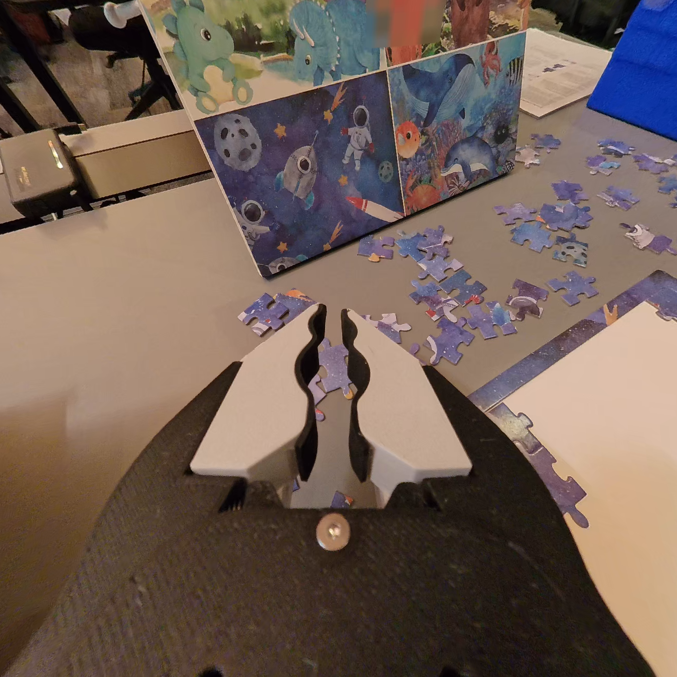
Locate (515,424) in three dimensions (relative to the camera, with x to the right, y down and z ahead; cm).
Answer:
(11.5, 5.6, 18.4)

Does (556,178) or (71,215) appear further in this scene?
(556,178)

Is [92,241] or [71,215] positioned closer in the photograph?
[92,241]

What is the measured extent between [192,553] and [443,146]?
1.086 feet

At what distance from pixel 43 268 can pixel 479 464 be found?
1.184 ft

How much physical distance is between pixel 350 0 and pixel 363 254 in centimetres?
16.5

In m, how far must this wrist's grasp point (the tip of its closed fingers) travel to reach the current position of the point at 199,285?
0.152

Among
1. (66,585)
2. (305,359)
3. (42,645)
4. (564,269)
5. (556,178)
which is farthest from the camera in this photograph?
(556,178)

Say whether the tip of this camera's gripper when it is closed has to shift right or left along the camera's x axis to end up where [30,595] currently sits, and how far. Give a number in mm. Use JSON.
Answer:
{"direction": "left", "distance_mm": 156}

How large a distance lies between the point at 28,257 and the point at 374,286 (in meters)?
0.314

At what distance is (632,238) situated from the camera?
0.266 m

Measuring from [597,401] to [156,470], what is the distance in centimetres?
25.0

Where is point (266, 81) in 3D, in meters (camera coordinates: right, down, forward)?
(-0.047, -0.169, 0.187)

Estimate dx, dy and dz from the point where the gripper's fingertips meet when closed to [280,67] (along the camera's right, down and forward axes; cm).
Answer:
(-3.8, -16.5, 3.5)

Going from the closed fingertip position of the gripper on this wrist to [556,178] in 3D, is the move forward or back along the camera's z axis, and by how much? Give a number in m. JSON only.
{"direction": "forward", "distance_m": 0.162}

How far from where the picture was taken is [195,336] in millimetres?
218

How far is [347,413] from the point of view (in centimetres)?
18.9

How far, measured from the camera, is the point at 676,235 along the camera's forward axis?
0.268 m

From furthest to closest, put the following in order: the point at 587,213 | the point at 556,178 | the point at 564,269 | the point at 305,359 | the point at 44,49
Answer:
the point at 44,49, the point at 556,178, the point at 587,213, the point at 564,269, the point at 305,359

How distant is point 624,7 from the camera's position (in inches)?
51.61

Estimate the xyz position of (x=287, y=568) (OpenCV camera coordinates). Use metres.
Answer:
(-0.008, 0.037, 0.046)

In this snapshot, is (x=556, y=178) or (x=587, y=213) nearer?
(x=587, y=213)

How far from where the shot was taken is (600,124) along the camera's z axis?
0.372 metres

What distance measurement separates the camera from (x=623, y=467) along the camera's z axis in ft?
0.561

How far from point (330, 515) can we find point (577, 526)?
0.601 ft

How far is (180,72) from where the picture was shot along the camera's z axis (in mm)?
167

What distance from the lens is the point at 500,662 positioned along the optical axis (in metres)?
0.038
